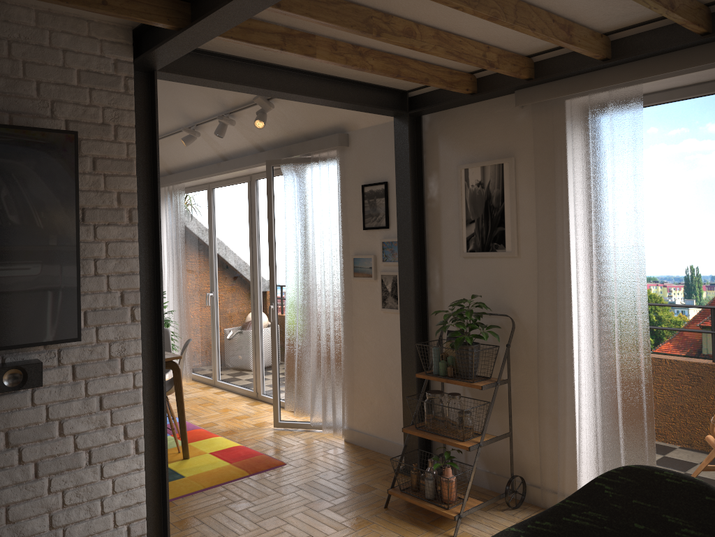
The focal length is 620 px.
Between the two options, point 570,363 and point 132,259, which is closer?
point 132,259

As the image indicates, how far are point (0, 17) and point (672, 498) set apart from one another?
9.27 ft

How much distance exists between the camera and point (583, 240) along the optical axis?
3.23m

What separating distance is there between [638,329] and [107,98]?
270cm

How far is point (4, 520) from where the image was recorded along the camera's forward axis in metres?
2.34

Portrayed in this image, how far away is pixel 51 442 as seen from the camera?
8.06ft

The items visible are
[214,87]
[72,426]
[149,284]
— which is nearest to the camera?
[72,426]

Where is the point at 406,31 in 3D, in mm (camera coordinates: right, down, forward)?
(215, -922, 2706)

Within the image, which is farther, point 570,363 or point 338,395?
point 338,395

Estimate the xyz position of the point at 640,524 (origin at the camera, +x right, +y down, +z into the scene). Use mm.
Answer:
(800, 795, 1748)

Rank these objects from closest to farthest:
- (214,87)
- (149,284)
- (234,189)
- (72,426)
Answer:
(72,426) → (149,284) → (214,87) → (234,189)

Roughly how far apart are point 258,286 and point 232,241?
69 cm

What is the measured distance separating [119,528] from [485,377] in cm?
202

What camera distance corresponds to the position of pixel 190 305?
7.31 meters

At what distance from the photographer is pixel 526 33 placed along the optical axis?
2607 mm

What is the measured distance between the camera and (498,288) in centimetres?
370

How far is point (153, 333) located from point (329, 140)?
7.61 ft

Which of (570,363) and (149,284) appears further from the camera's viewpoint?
(570,363)

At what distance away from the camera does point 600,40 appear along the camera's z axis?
2.97 metres

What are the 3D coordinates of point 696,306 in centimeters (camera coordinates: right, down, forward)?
(169, 32, 309)

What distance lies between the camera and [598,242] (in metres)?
3.14

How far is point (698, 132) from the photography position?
306cm

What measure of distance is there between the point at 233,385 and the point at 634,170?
188 inches
